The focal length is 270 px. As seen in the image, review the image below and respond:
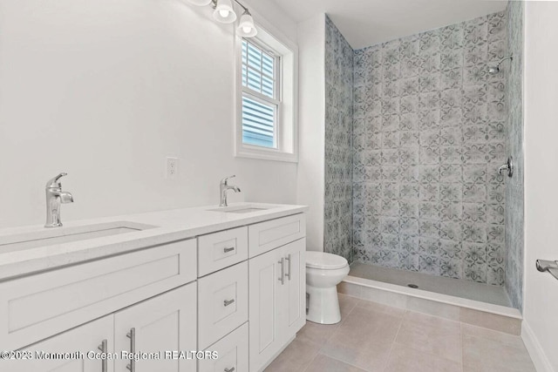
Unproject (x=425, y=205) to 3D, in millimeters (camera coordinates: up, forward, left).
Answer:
(-203, 2904, -1554)

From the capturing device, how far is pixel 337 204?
2.87 m

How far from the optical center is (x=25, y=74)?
40.2 inches

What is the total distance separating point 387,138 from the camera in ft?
10.1

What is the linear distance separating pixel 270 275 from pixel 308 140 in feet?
5.04

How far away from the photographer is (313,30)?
8.59 ft

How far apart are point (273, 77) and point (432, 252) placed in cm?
241

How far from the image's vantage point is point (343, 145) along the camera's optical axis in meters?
3.01

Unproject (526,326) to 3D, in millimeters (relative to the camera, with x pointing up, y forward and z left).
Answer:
(-884, 1729, -1556)

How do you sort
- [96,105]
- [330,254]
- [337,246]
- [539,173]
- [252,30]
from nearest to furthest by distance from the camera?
[96,105]
[539,173]
[252,30]
[330,254]
[337,246]

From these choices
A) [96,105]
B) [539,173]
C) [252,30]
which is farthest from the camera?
[252,30]

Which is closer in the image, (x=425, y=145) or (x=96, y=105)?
(x=96, y=105)

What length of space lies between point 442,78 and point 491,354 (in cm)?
244

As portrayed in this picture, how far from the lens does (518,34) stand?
6.47 feet

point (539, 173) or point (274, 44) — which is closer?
point (539, 173)

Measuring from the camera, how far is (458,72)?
273 centimetres

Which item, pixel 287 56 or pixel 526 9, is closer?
pixel 526 9

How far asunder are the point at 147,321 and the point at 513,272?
8.41 ft

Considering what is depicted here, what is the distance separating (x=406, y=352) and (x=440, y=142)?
2.05 m

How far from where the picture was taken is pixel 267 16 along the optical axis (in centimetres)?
229

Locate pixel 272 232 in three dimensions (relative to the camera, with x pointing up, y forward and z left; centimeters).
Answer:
(-25, 147, 4)

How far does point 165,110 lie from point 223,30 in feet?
2.53

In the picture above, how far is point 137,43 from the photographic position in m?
1.38
